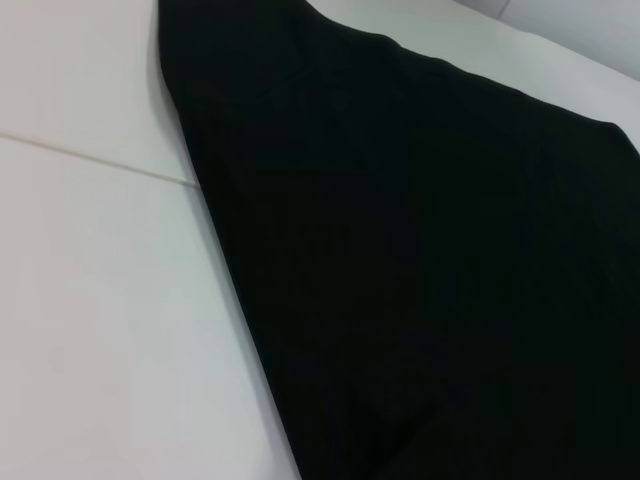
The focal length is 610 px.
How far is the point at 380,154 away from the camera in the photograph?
1.347 feet

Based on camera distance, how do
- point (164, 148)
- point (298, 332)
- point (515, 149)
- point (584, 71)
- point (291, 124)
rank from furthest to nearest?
point (584, 71)
point (515, 149)
point (291, 124)
point (164, 148)
point (298, 332)

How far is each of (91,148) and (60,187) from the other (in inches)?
1.36

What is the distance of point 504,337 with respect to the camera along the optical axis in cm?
32.3

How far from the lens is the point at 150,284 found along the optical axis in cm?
24.6

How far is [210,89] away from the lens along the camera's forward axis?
372 millimetres

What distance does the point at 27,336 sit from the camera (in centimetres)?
20.7

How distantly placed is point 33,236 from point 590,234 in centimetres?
38.8

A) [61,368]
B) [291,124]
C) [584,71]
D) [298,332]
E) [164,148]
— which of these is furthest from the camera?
[584,71]

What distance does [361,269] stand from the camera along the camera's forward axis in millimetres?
311

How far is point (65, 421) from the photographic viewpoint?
191 millimetres

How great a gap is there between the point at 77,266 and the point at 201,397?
7.2 centimetres

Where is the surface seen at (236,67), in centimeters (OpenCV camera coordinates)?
(-5.1, -11.7, 40.7)

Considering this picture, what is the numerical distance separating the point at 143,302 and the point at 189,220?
0.188ft

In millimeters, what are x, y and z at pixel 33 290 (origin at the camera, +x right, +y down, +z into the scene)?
(-100, 17, 221)

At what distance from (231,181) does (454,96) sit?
30.7cm

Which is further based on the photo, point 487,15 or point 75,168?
point 487,15

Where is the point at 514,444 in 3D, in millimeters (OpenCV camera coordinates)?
(88, 88, 269)

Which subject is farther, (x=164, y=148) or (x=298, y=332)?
(x=164, y=148)

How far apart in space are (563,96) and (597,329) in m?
0.43

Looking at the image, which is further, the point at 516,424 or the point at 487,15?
the point at 487,15

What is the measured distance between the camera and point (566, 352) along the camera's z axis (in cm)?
33.8

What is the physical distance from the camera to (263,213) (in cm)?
30.7
